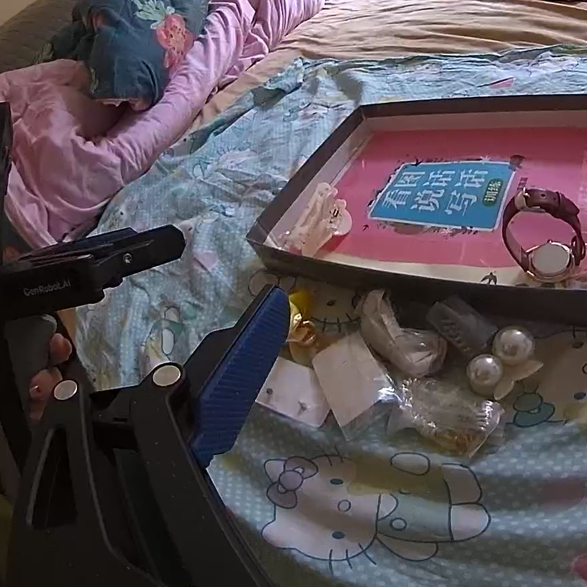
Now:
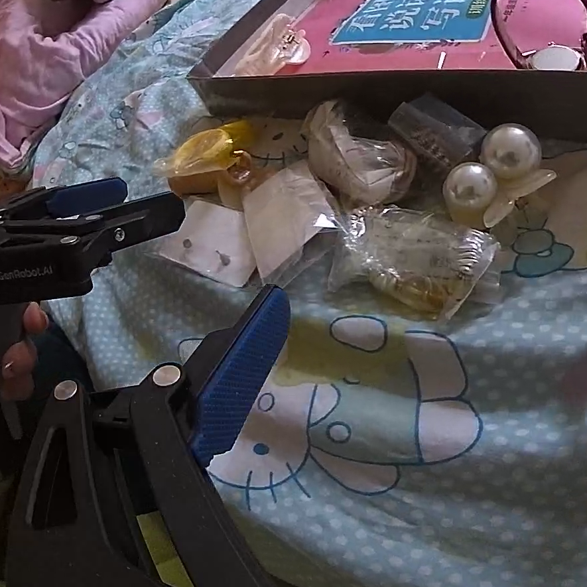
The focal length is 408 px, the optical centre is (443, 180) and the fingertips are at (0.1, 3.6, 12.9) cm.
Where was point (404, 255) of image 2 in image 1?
[440, 415]
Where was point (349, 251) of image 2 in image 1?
[401, 410]
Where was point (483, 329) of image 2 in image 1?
[491, 463]
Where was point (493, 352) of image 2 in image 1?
[498, 476]
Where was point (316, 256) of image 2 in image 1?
[379, 415]
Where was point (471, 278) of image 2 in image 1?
[485, 433]
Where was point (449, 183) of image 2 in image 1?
[471, 367]
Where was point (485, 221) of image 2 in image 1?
[495, 395]
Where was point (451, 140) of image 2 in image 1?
[471, 334]
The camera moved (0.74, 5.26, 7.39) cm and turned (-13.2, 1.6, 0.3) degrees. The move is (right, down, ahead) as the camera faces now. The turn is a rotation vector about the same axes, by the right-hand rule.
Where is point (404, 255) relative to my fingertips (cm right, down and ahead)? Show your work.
In image 1: (440, 415)
Lens distortion: too large to triangulate
Depth ≈ 14.5 cm
Right of the camera = (x - centre x) * depth / focal length = (404 - 443) * 14.5 / 408 = -1.4 cm
Down from the camera = (y - centre y) * depth / focal length = (255 - 180) * 14.5 / 408 = 2.7 cm
Offset = (right, down, depth) - fingertips = (-1.4, 2.7, 14.5) - (0.1, 3.6, 12.9) = (-1.5, -0.9, 1.6) cm
Between the fingers? no
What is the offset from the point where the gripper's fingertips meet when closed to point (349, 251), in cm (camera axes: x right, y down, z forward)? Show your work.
In image 1: (401, 410)
Lens distortion: too large to triangulate
Depth ≈ 14.8 cm
Right of the camera = (x - centre x) * depth / focal length = (349 - 443) * 14.8 / 408 = -3.4 cm
Down from the camera = (y - centre y) * depth / focal length = (251 - 180) * 14.8 / 408 = 2.6 cm
Offset = (right, down, depth) - fingertips = (-3.4, 2.6, 14.8) - (0.1, 3.6, 12.9) = (-3.5, -1.0, 1.9) cm
Between the fingers? no
